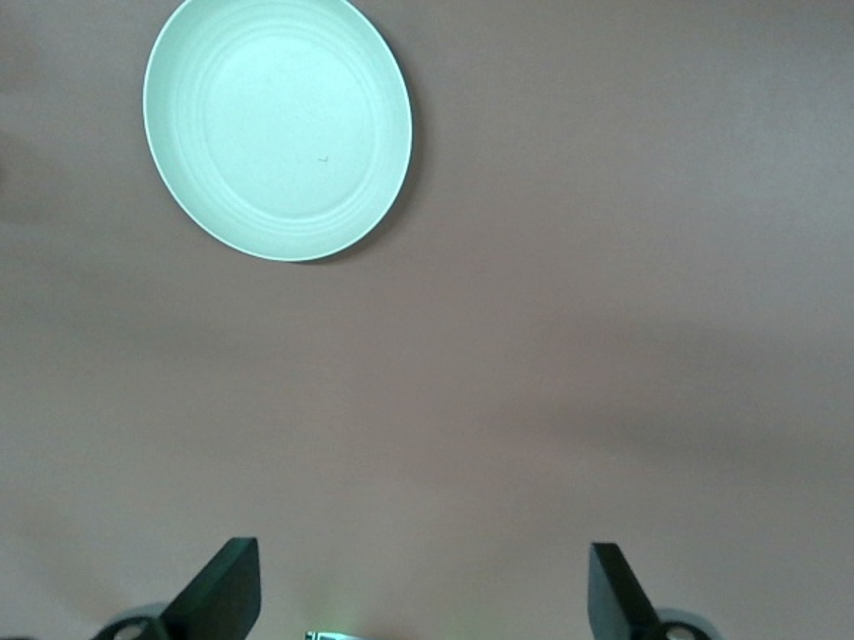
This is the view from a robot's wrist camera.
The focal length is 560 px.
how far up or down should you move the gripper, in its own frame, to line up on the pale green round plate at 278,107, in mm? No need to be exact. Digits only. Count up as positive.
Answer: +231
Relative to the gripper, is the pale green round plate at 278,107 on the left?
Answer: Yes.
Measured only along the gripper's pointing direction, how far away from the fingertips is the pale green round plate at 278,107, in mm? No need to be exact. Digits only.
Answer: 348
